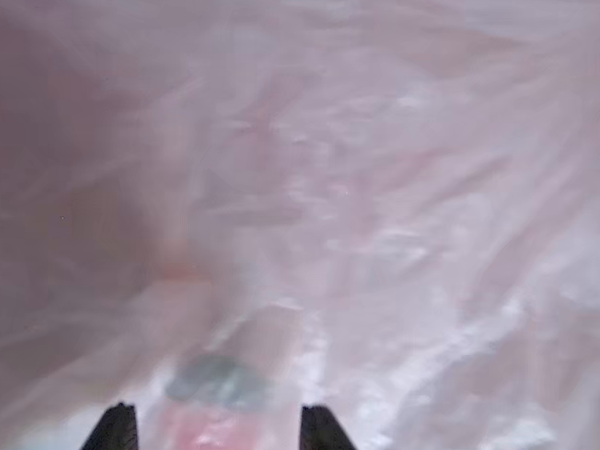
> I want to know how far the spot at pixel 524,440 is from the spot at pixel 271,341.
1. 9.6 cm
2. 5.8 cm
1
> I want to know how far the spot at pixel 48,86 is from the spot at pixel 366,332.
1. 10.4 cm
2. 2.2 cm
3. 4.7 cm
4. 22.8 cm
1
> I want to know how far the spot at pixel 138,152 is from the spot at pixel 50,46.
1. 2.9 cm
2. 1.7 cm
3. 5.0 cm
1
> What's the depth to the spot at pixel 138,152?
1. 22.8 cm
2. 10.9 cm
2
> Give me the depth of the spot at pixel 160,271.
1. 12.0 cm
2. 36.6 cm
3. 63.9 cm
4. 21.0 cm
1
> Is it the case that the spot at pixel 50,46 lies farther from the camera than the spot at pixel 524,440?
1. Yes
2. No
2
